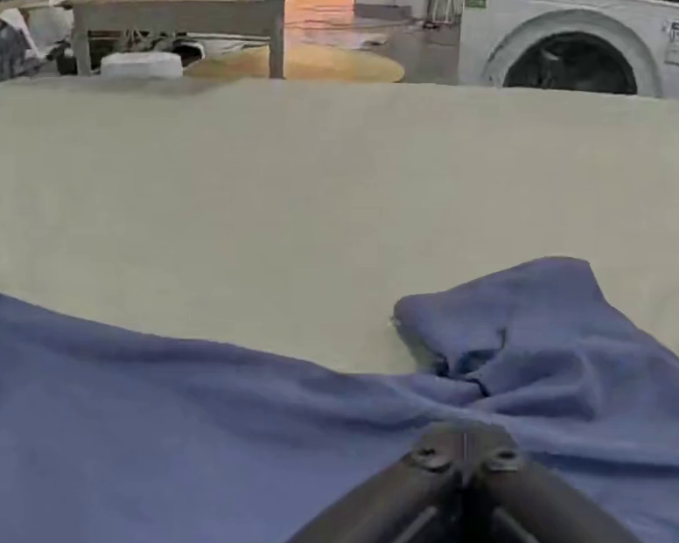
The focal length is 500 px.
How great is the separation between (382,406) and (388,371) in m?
0.043

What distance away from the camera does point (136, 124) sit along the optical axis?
694 mm

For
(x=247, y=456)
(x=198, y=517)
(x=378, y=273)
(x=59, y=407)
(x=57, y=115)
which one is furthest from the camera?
(x=57, y=115)

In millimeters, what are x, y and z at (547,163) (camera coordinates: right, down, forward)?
(229, -119, 509)

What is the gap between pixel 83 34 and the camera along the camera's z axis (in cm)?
139.0

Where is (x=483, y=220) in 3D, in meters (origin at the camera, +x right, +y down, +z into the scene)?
(0.122, -0.043, 0.410)

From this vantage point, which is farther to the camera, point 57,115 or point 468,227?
point 57,115

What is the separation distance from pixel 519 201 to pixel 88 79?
100.0 cm

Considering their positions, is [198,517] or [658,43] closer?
[198,517]

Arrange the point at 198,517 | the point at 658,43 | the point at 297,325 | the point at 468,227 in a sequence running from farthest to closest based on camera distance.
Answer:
the point at 658,43
the point at 468,227
the point at 297,325
the point at 198,517

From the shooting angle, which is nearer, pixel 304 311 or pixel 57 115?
pixel 304 311

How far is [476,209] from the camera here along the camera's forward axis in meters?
0.430

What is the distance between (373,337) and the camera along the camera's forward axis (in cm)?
30.3

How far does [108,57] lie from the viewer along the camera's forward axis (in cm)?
278.9

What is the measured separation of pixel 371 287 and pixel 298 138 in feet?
1.057

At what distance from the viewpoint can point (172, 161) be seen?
559 mm

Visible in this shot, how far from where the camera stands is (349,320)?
12.47 inches

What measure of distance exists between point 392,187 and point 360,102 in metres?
0.326

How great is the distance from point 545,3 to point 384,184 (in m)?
0.817

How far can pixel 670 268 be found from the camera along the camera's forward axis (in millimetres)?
328

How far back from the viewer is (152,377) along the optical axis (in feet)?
0.906

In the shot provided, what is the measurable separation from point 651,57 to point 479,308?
1069 millimetres

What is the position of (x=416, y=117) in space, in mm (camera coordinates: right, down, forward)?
(104, -218, 676)
